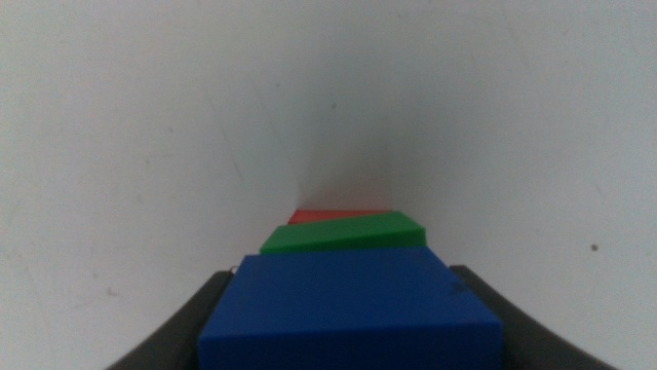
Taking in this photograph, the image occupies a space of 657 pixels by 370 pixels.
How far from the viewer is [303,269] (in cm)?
13.7

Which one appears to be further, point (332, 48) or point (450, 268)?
point (332, 48)

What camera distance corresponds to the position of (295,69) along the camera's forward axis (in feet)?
0.77

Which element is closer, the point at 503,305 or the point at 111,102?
the point at 503,305

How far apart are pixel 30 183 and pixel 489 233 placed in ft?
0.77

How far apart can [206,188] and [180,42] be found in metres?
0.07

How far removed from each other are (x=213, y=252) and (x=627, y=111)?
0.735 feet

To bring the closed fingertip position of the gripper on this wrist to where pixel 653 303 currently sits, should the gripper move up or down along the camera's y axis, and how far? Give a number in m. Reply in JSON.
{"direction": "down", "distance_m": 0.031}

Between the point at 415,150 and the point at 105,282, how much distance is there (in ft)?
0.57

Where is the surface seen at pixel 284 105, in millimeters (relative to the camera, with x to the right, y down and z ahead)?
(-22, -40, 235)

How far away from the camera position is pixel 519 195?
9.43 inches

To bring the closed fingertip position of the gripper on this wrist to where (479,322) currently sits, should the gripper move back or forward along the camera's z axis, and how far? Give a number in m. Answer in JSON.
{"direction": "back", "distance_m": 0.029}

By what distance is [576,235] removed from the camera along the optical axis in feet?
0.79

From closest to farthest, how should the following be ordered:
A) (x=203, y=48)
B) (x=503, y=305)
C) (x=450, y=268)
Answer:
(x=503, y=305), (x=450, y=268), (x=203, y=48)

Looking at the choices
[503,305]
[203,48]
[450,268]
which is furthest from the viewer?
[203,48]

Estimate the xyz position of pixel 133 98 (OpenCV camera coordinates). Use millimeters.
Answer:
(-97, -43, 233)

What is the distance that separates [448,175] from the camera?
0.24 metres

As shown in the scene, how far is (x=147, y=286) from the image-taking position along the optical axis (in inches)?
9.49

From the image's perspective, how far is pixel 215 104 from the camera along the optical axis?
0.766 ft

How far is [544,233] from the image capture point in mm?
241

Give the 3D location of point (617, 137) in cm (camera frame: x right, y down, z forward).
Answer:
(14.8, -2.4, 23.9)

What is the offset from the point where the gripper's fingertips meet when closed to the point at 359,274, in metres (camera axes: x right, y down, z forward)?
(0.005, -0.005, 0.014)

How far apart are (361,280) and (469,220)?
129 mm

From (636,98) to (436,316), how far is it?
205 mm

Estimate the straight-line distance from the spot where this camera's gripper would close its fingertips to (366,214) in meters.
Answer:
0.11

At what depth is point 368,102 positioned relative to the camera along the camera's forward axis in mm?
236

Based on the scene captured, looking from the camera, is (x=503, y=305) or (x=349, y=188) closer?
(x=503, y=305)
